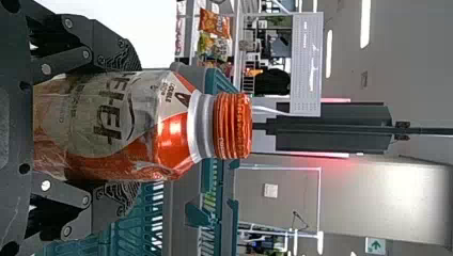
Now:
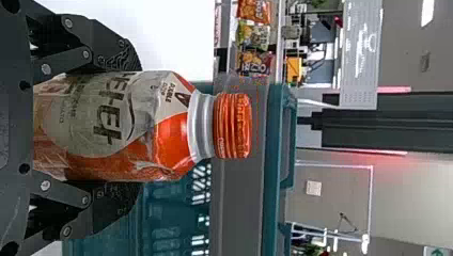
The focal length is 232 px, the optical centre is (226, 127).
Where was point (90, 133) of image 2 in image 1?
moved
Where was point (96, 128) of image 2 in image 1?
moved
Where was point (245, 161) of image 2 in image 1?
hidden
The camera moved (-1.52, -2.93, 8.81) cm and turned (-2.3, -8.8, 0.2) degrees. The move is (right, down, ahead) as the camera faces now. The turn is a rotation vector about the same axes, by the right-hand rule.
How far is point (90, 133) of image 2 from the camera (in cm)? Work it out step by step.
In image 1: it moved, so can't triangulate
Depth ≈ 11.3 cm
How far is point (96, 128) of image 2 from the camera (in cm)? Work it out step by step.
In image 1: it moved, so can't triangulate
Depth ≈ 11.2 cm
